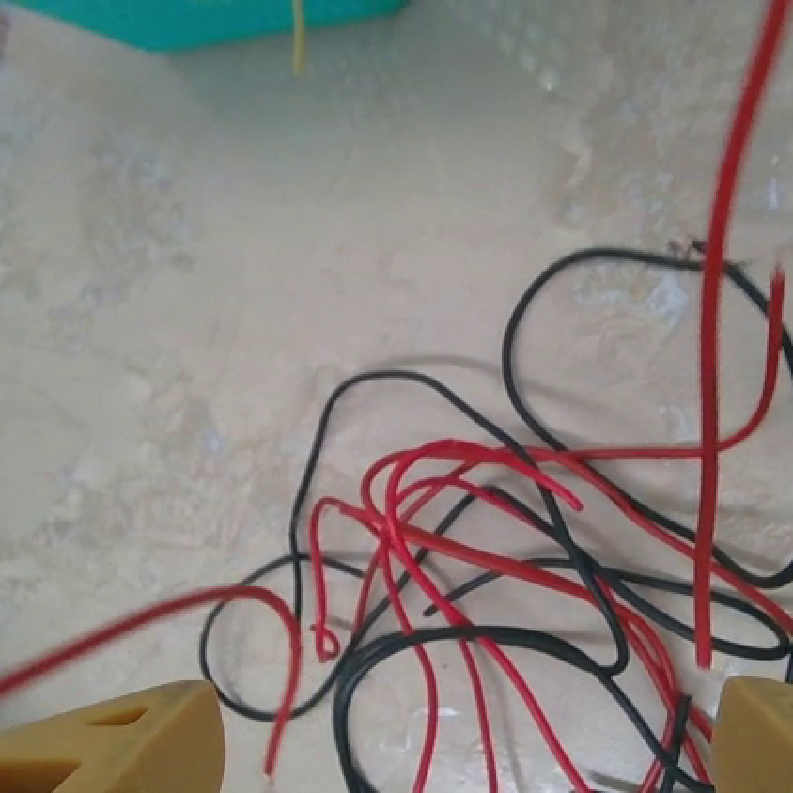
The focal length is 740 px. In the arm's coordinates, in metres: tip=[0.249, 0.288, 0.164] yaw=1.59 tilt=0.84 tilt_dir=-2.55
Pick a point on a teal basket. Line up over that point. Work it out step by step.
Teal basket: pixel (185, 36)
Going straight down, the gripper lands at: (731, 651)
Error right in the picture ≈ -0.249 m
Error up in the picture ≈ 0.303 m
Picture right, in the arm's axes = (cos(yaw), sin(yaw)) = (cos(1.59), sin(1.59)) = (-0.019, 1.000)
Picture up, in the arm's axes = (-sin(yaw), cos(yaw)) = (-1.000, -0.019)
Move = error right × picture right + error up × picture up = -0.249 × (-0.019, 1.000) + 0.303 × (-1.000, -0.019) = (-0.298, -0.255) m
Target = tip + move = (0.249, 0.288) + (-0.298, -0.255) = (-0.049, 0.033) m
Distance to move = √((-0.298)² + (-0.255)²) = 0.392 m
Lined up already (within 0.02 m)? 0.392 ≥ 0.02, so no
